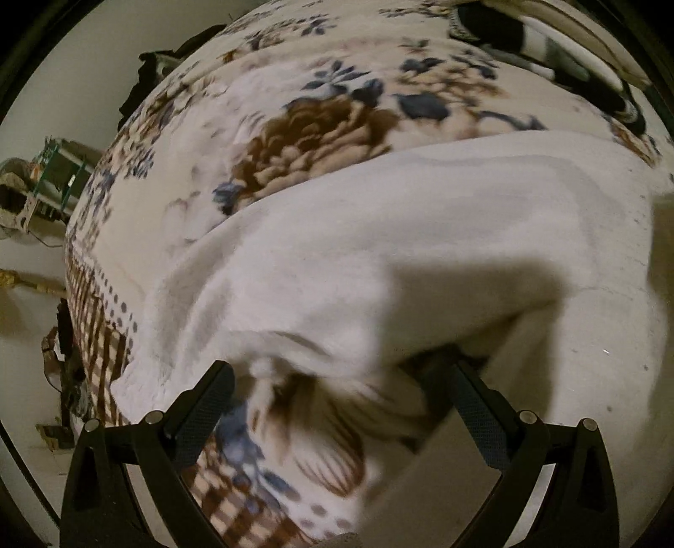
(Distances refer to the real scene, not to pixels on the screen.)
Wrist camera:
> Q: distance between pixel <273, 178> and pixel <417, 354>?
~154 millimeters
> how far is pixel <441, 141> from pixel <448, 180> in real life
~46 millimeters
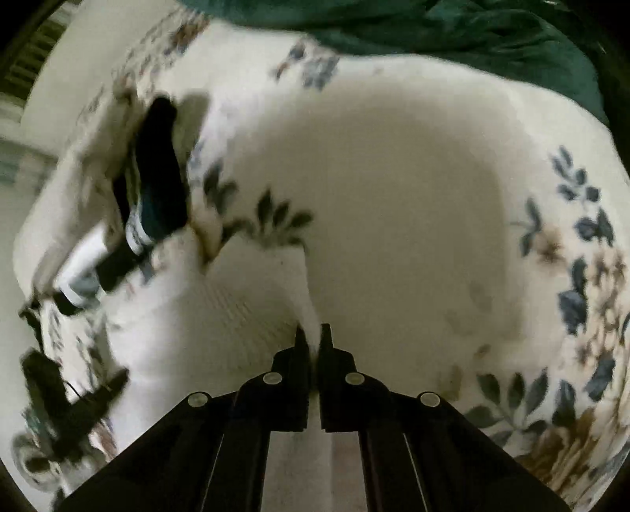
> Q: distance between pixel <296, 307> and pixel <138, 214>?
~178 millimeters
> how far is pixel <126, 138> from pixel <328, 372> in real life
~296 millimeters
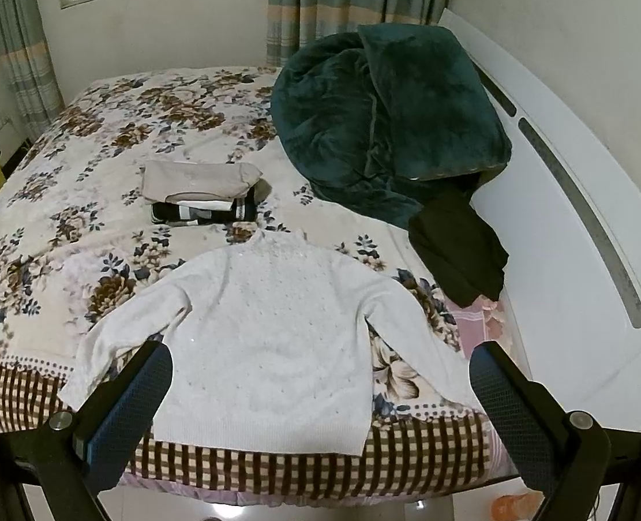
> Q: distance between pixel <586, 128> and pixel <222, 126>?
~1148 millimeters
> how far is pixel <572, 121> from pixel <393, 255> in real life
~575 millimeters
